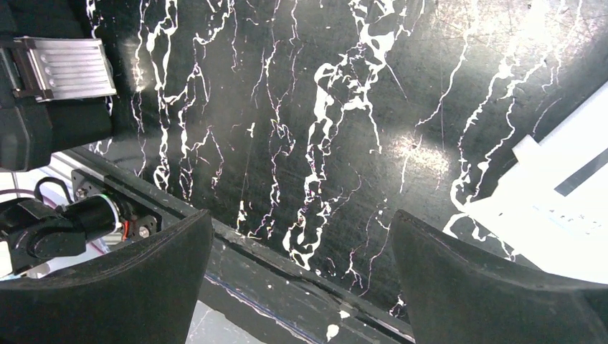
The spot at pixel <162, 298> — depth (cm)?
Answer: 9.6 cm
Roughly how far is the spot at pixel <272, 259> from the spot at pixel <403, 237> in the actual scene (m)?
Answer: 0.266 m
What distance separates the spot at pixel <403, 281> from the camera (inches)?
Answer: 5.1 in
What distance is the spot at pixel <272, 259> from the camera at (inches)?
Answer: 14.6 in
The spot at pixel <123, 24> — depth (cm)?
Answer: 36.0 cm
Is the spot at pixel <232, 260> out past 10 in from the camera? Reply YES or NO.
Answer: YES
